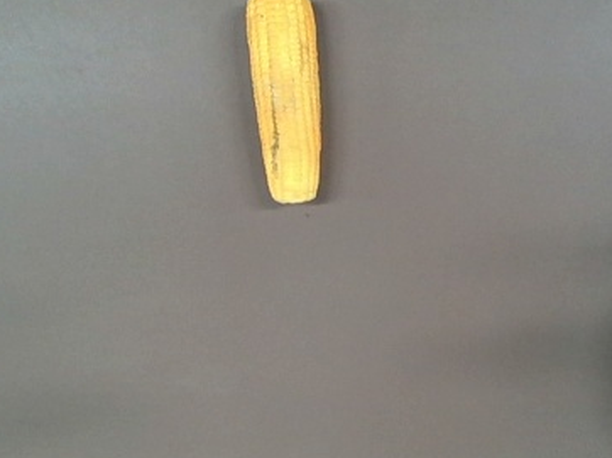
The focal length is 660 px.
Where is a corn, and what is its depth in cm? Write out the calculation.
Location: (283, 44)
Opposite edges: (253, 98), (317, 93)
Apparent size = √((317 − 253)² + (98 − 93)²) = 64 px
Physical size ≈ 4.6 cm
Depth = focal length × physical size / apparent size = 660 × 4.6 / 64 = 47.4 cm
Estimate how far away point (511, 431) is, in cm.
57.6
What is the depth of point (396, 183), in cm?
52.5
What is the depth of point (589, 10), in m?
0.493
